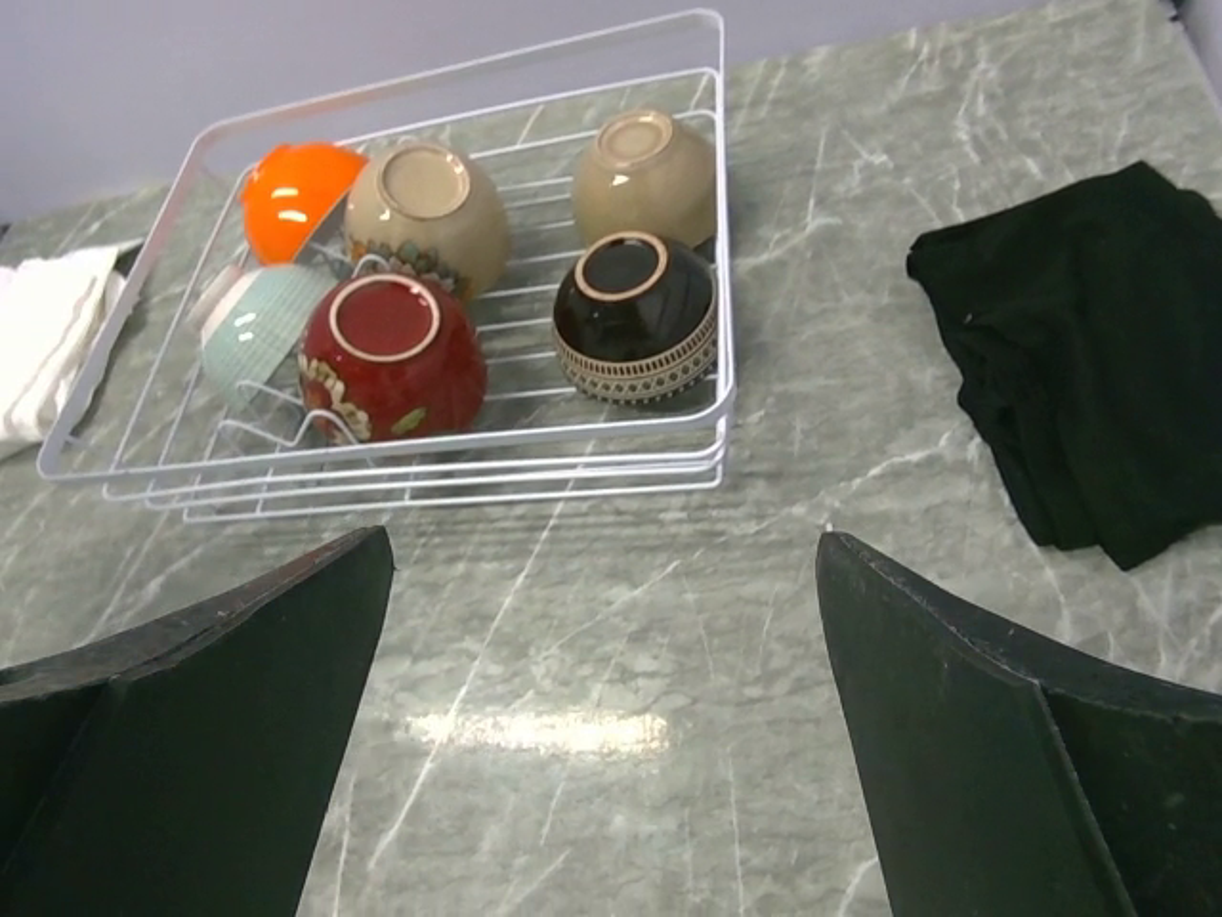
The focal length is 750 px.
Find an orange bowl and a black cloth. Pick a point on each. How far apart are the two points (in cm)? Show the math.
Orange bowl: pixel (298, 182), depth ~ 50.4 cm
Black cloth: pixel (1075, 300), depth ~ 40.0 cm
Difference across the image ~ 47.4 cm
Depth difference = 50.4 - 40.0 = 10.4 cm
Distance = sqrt(difference across the image**2 + depth difference**2) = sqrt(47.4**2 + 10.4**2) = 48.5 cm
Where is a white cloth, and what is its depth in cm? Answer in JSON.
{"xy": [58, 300], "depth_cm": 65.1}
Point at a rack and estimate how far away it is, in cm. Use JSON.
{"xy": [569, 86], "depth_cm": 65.3}
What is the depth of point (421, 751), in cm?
40.7
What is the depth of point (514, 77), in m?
0.651
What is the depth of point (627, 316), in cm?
41.6
